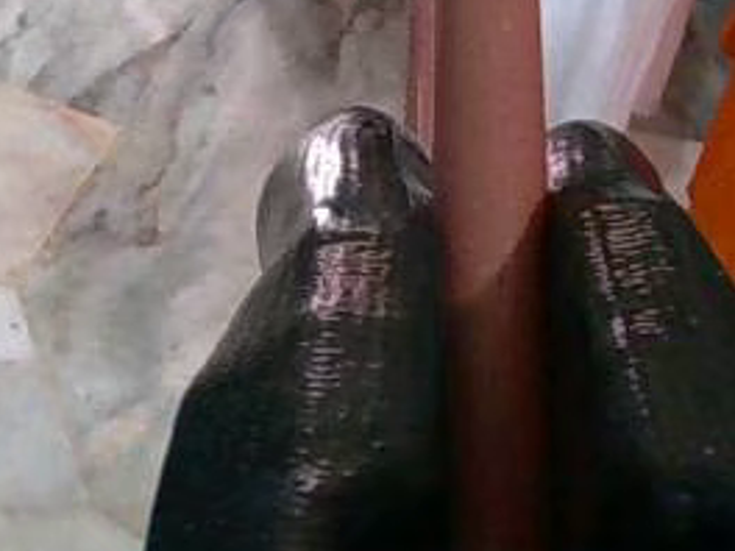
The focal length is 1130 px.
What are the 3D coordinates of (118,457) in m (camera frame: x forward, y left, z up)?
(0.804, 0.171, -0.124)

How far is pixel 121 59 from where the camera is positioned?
3.309 ft

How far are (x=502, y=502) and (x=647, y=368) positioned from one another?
14 millimetres

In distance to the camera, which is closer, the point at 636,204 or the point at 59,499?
the point at 636,204

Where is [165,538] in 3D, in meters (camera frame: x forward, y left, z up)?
(0.062, 0.011, -0.014)

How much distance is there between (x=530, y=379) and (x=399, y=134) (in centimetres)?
2.5

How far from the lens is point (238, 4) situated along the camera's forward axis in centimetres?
107.0

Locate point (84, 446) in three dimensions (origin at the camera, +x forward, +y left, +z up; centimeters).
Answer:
(80.5, 19.5, -11.7)

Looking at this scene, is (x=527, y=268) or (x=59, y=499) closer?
(x=527, y=268)

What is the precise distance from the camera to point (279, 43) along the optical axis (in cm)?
104.7

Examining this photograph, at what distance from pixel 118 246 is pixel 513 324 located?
0.846m

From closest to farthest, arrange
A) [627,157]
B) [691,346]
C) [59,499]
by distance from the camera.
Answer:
[691,346], [627,157], [59,499]

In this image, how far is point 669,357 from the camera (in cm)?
6.5

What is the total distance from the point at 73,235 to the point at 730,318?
86.6 centimetres

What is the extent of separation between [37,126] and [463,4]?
0.915m

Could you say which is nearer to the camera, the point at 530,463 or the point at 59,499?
the point at 530,463

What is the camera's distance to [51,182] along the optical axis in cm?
92.1

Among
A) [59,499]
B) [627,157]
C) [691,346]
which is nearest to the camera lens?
[691,346]

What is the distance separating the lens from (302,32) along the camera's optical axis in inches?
41.67

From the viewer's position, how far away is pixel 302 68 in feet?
3.383

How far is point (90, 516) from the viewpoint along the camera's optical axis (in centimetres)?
77.9

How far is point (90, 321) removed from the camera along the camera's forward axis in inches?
33.77

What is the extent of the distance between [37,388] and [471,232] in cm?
78.5
